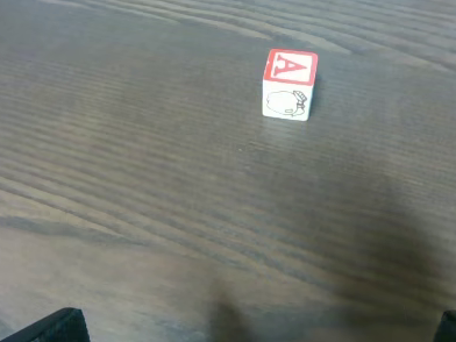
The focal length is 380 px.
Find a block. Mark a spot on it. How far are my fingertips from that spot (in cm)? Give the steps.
Where the fingertips would meet: at (253, 330), depth ≈ 9.5 cm
Block: at (290, 77), depth ≈ 22.4 cm
Ahead = object depth - fingertip depth = 22.4 - 9.5 = 12.9 cm
Right of the fingertips ≈ 2.0 cm
Down from the fingertips ≈ -10.4 cm
Distance = sqrt(ahead^2 + right^2 + down^2) = sqrt(12.9^2 + 2.0^2 + (-10.4)^2) = 16.7 cm
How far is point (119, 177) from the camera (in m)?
0.225
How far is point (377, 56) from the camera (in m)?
0.277
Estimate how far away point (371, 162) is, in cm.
22.9
